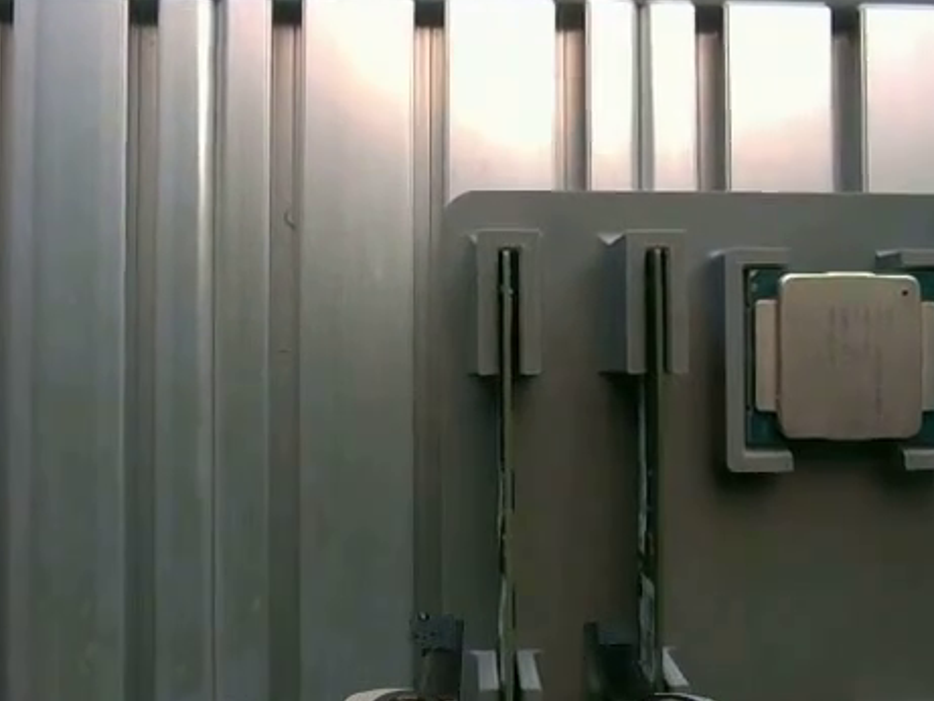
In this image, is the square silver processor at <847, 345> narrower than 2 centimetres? no
